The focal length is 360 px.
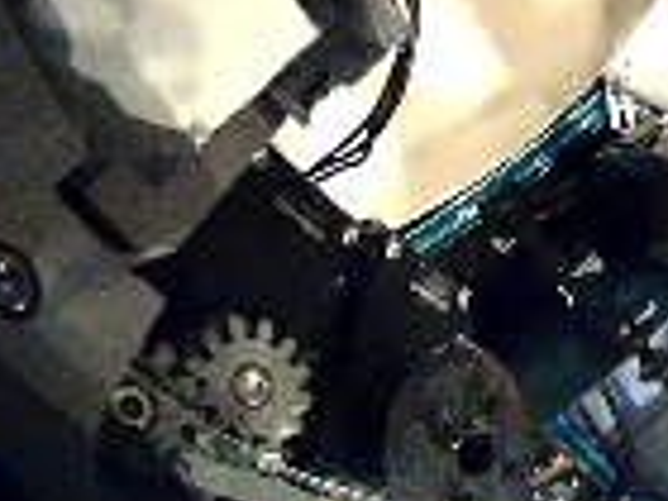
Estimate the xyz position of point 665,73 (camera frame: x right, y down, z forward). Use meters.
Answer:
(0.295, -0.125, 0.210)

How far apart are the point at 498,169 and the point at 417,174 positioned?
0.15 m

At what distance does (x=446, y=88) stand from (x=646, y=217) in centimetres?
30.9

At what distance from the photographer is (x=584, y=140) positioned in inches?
13.15

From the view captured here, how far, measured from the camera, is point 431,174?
22.7cm

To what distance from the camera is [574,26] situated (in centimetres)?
16.1

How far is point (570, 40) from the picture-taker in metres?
0.17

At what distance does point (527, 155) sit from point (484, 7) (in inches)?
8.50

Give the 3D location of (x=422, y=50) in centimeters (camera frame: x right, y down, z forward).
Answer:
(4.0, -9.7, 16.1)

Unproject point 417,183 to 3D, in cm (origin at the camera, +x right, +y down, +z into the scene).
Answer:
(5.1, -4.0, 23.0)

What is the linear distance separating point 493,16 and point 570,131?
0.23 meters

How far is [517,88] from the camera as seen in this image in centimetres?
18.9

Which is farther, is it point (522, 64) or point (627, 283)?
point (627, 283)

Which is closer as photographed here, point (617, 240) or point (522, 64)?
point (522, 64)

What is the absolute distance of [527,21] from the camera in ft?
0.51

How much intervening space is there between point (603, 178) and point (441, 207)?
0.22m

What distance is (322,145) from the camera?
195 millimetres

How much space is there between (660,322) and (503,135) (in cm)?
22.5

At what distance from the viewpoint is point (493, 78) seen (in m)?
0.18

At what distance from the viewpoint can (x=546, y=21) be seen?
156mm
